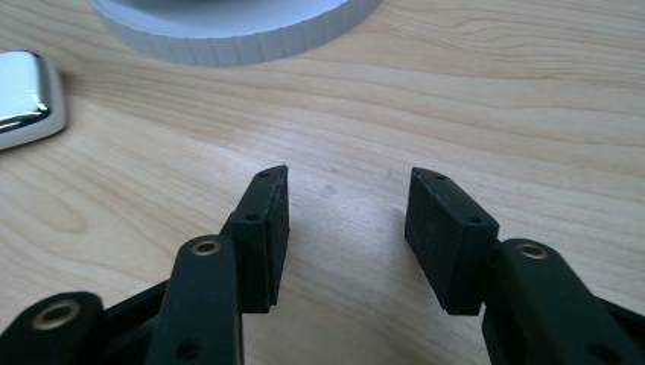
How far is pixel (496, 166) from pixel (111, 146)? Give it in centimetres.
About 14.8 centimetres.

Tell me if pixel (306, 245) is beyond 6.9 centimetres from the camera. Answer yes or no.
yes

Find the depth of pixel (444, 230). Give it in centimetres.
Roughly 7.4 centimetres.

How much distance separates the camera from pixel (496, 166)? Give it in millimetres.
Its depth is about 120 millimetres.

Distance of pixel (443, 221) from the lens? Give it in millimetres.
I'd say 74 millimetres.

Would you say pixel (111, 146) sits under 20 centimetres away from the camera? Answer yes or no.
yes

